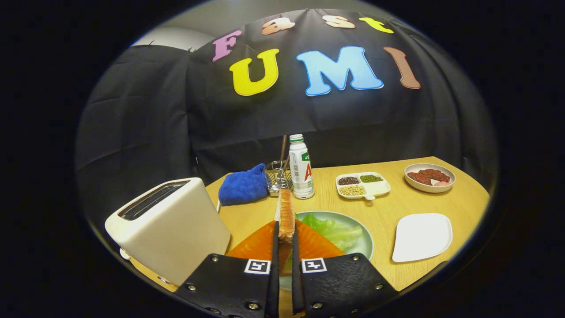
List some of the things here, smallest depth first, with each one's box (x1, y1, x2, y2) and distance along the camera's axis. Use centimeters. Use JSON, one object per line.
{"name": "light green plate", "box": [279, 211, 374, 290], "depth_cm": 17.6}
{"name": "green lettuce", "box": [302, 214, 362, 251], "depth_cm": 19.7}
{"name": "white divided tray", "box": [335, 172, 391, 200], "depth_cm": 35.9}
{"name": "white bottle", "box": [289, 134, 314, 199], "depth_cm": 38.3}
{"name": "blue towel", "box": [218, 163, 268, 206], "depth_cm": 44.1}
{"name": "red beans", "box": [338, 177, 359, 185], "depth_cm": 45.8}
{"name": "metal wire basket", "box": [265, 160, 293, 197], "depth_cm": 46.3}

